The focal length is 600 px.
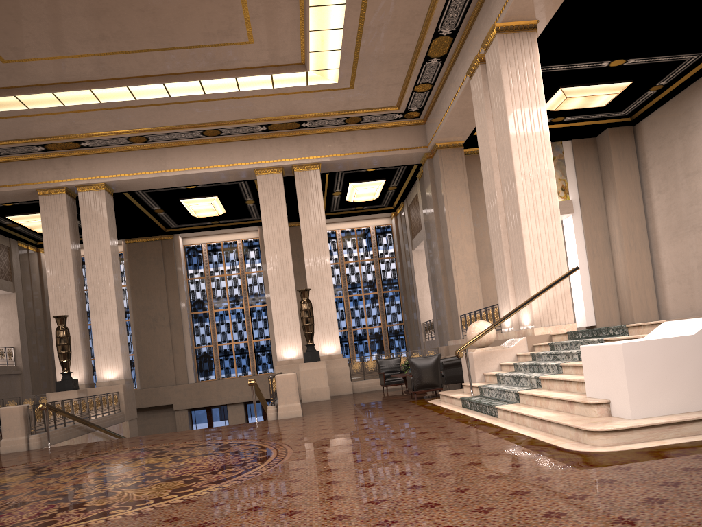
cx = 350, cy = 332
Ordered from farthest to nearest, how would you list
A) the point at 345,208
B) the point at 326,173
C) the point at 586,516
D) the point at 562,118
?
the point at 345,208 → the point at 326,173 → the point at 562,118 → the point at 586,516

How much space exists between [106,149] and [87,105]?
245 centimetres

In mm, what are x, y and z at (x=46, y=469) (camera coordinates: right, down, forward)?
(-3901, 1754, 7750)

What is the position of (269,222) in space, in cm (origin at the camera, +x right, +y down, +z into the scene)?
(-223, -300, 1644)

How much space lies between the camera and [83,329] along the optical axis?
16.3m

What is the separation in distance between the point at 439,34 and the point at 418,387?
280 inches

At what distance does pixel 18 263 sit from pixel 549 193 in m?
18.4

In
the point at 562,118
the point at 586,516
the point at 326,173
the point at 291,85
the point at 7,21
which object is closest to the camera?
the point at 586,516

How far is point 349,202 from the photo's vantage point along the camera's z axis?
2181 cm

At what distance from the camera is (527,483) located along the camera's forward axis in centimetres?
402

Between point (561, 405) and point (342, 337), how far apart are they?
17680 millimetres

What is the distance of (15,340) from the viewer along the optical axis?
2045 centimetres

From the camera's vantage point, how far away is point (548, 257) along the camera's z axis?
10.3 metres

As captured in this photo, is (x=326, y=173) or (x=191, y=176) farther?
(x=326, y=173)

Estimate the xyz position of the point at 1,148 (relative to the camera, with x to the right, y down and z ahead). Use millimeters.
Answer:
(-8834, -4658, 15275)

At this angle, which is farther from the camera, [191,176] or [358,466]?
[191,176]

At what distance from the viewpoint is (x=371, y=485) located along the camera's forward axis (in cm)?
452

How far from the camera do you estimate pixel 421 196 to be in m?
18.9

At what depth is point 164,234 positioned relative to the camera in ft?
74.5

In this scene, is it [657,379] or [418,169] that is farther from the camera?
[418,169]

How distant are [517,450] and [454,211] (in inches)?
461

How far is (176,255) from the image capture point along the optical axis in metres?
22.9

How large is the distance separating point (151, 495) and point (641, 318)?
1473cm
